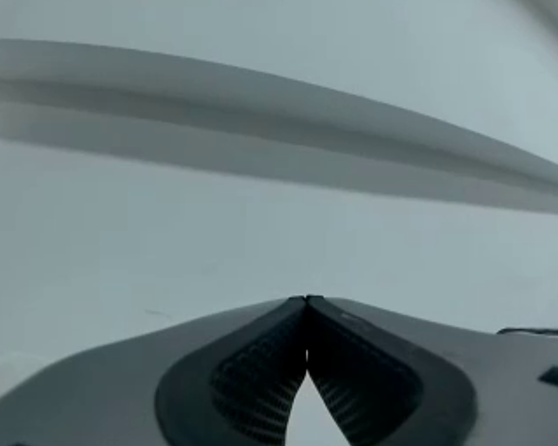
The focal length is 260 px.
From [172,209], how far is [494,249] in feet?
3.125

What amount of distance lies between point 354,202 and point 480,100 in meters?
0.465

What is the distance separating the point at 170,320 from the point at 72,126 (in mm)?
441

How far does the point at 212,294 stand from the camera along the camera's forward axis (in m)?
0.507

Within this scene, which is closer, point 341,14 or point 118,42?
point 118,42

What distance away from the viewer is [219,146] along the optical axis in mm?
538

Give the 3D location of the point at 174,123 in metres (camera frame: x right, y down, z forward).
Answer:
(-0.227, -0.205, 0.516)

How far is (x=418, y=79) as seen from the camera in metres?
0.494

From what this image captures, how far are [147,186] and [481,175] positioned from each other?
0.994 metres

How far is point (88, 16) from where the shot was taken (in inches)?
12.86

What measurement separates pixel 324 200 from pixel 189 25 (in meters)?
0.451

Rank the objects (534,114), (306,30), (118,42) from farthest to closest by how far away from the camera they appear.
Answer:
(534,114)
(306,30)
(118,42)

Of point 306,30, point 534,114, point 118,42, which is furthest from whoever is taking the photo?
point 534,114

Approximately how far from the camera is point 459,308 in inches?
25.79

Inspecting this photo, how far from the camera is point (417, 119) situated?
0.511 m

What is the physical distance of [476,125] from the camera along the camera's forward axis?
1.740 ft

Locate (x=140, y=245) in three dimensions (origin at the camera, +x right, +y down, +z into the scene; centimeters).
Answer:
(-26.2, 4.9, 48.2)

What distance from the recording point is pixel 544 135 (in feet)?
2.120

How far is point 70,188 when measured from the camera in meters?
0.452

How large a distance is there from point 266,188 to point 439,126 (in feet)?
1.427

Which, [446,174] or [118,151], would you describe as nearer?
[118,151]

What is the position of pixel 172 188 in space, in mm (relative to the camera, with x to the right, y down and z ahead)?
(-213, -65, 506)
